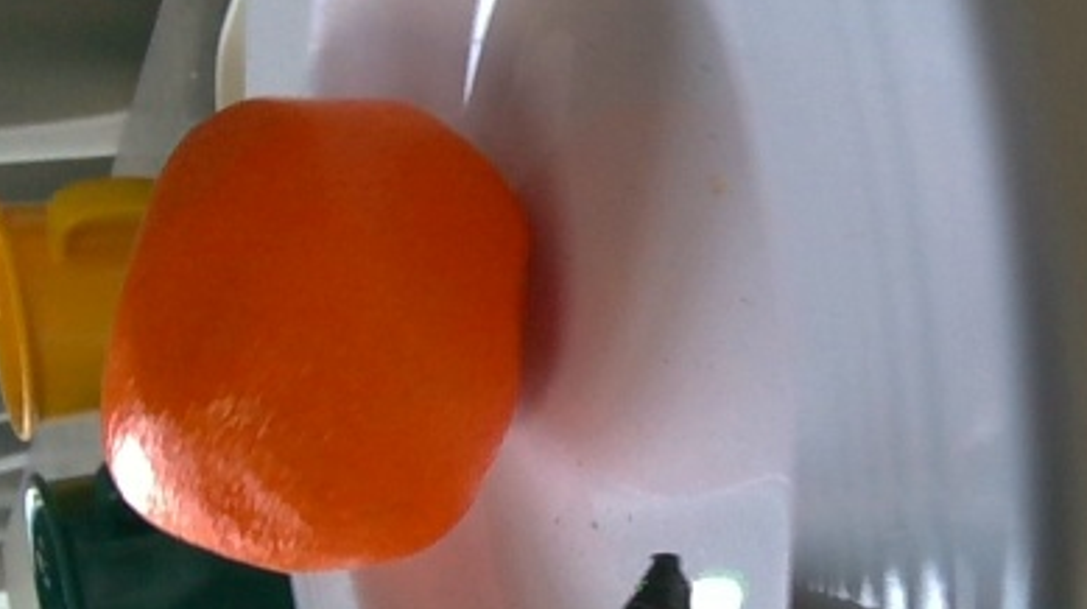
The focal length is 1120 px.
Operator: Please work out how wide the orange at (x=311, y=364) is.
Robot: roughly 5.2 centimeters
